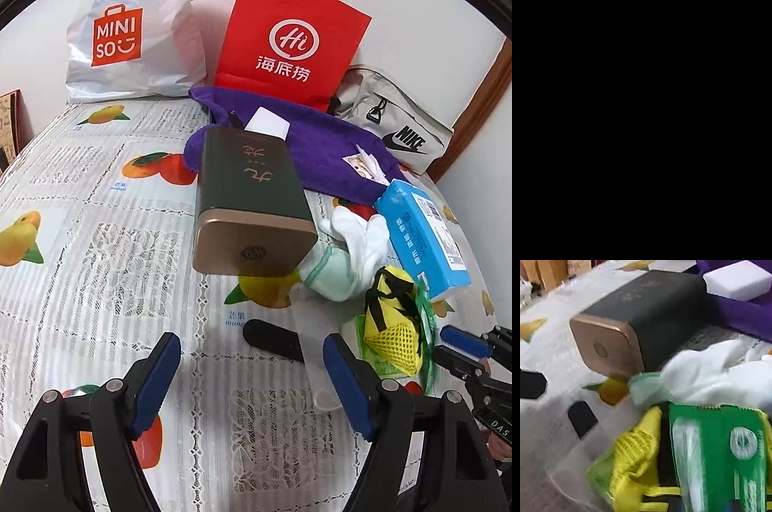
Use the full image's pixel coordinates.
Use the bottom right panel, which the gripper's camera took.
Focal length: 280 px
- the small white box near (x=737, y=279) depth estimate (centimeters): 31
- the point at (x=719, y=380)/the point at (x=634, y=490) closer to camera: point at (x=634, y=490)
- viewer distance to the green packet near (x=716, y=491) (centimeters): 12
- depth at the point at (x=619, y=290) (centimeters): 28
